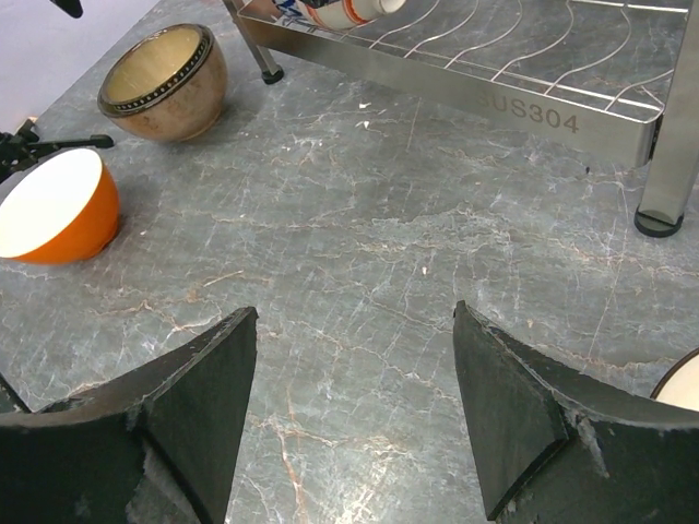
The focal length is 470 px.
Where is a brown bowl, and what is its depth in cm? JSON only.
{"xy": [163, 87], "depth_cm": 41.0}
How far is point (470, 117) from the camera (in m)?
0.36
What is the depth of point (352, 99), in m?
0.42
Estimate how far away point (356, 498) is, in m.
0.24
